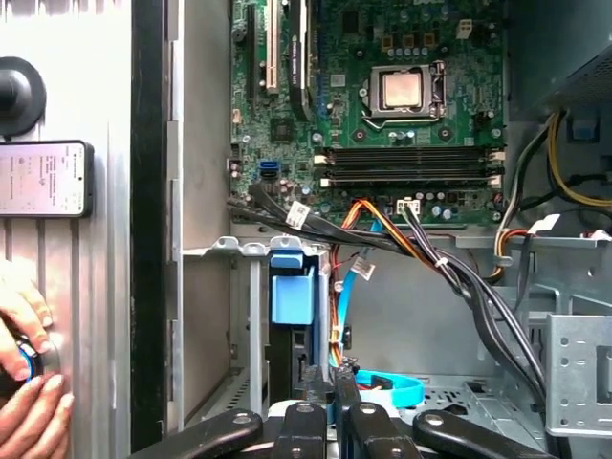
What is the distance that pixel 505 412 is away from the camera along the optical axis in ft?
0.98

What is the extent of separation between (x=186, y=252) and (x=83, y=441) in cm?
32.0

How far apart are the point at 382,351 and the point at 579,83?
26.3 cm

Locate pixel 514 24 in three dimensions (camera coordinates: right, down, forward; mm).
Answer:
(182, -182, 325)

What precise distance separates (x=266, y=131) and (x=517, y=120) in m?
0.23

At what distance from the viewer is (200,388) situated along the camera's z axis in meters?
0.28

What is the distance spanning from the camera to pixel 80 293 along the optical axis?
392 mm

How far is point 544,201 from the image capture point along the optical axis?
0.33 meters

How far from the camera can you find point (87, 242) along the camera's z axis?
15.37 inches

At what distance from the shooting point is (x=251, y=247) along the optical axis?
210 mm

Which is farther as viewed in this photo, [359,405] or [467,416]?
[467,416]

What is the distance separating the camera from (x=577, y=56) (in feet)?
0.77

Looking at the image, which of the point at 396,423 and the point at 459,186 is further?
the point at 459,186

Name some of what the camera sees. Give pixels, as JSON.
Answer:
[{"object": "blue cable", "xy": [397, 387]}]

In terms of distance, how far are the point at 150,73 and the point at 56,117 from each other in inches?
10.63

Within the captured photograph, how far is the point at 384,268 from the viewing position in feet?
1.17

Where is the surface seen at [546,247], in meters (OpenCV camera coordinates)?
(0.162, 0.009, 0.252)

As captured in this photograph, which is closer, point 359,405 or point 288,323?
point 359,405
